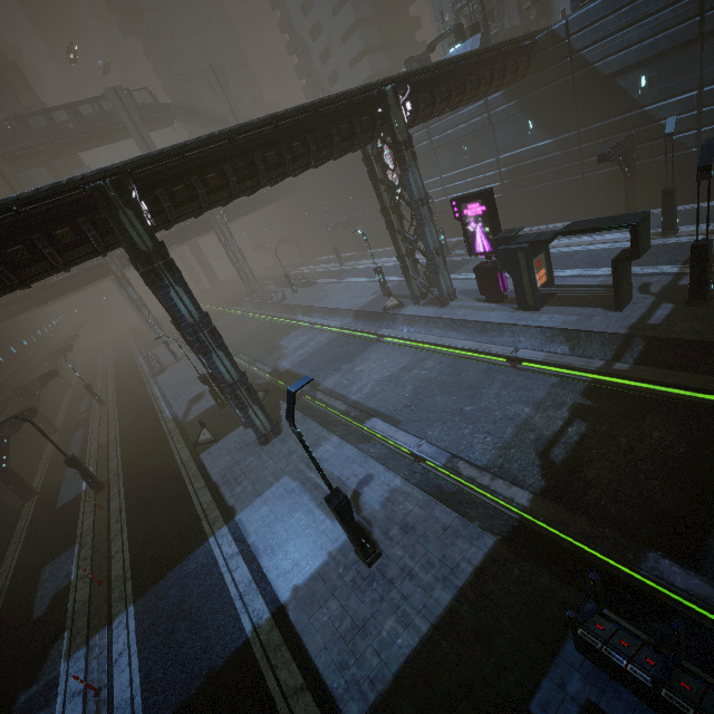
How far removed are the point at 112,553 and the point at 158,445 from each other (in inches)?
302

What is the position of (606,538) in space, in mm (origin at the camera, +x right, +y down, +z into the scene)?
(5942, 4320, 8508)

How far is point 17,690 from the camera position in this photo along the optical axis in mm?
10805

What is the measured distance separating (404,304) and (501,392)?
1200 cm

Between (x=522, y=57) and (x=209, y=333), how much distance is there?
26169 millimetres

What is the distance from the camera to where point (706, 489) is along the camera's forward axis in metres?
9.23

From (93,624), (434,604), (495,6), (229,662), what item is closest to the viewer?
(434,604)

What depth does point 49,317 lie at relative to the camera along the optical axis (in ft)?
218

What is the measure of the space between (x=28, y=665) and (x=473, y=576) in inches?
566

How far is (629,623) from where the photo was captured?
7.11 m

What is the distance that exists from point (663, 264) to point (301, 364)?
21.5 meters

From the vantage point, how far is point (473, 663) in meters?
7.21

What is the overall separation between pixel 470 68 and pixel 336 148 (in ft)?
33.4

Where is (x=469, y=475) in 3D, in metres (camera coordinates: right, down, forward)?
(3.62, 3.84, 11.52)

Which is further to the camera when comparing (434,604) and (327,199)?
(327,199)

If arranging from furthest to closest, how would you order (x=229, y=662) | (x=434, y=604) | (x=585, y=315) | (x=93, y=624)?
1. (x=585, y=315)
2. (x=93, y=624)
3. (x=229, y=662)
4. (x=434, y=604)

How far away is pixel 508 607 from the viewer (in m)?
7.78

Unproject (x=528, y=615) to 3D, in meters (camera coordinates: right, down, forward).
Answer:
(3.61, 5.45, 7.53)

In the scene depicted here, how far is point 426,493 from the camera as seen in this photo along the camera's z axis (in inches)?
454

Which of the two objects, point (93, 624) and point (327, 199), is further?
point (327, 199)

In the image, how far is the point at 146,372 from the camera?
125ft

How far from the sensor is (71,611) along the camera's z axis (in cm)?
1267

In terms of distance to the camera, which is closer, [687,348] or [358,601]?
[358,601]
